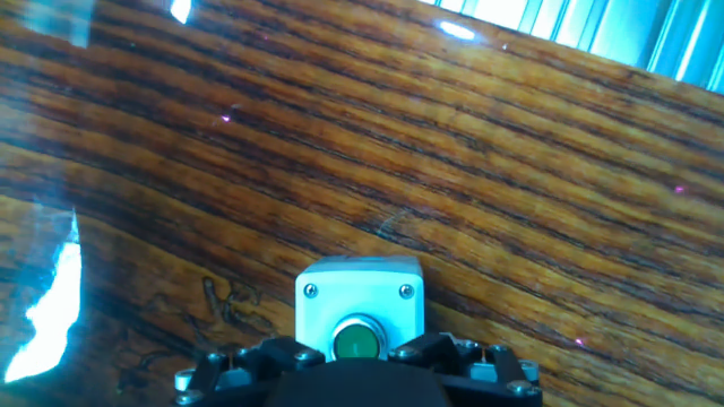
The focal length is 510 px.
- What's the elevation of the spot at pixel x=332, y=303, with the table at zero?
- 10.8 centimetres
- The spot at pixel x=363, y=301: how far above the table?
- 10.8 centimetres
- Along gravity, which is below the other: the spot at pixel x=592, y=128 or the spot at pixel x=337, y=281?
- the spot at pixel x=592, y=128
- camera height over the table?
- 34.3 centimetres
